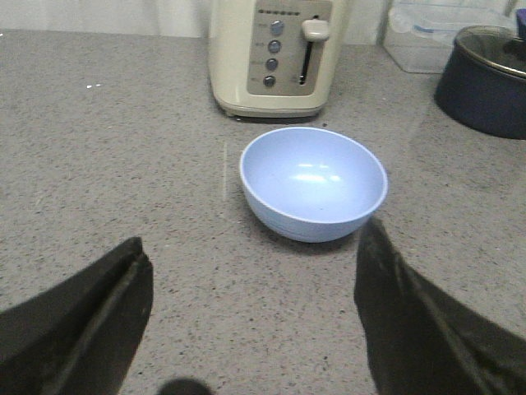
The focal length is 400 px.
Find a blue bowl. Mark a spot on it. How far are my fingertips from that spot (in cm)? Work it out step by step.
Where the fingertips would meet: pixel (261, 296), depth ≈ 11.6 cm
Blue bowl: pixel (315, 184), depth ≈ 41.3 cm
Forward = object depth - fingertip depth = 41.3 - 11.6 = 29.7 cm
Right of the fingertips ≈ 5.3 cm
Down from the fingertips ≈ -2.9 cm
Straight-line distance = √(forward² + right² + down²) = √(29.7² + 5.3² + (-2.9)²) = 30.3 cm
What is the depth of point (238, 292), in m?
0.32
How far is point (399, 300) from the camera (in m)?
0.09
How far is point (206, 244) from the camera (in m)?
0.36
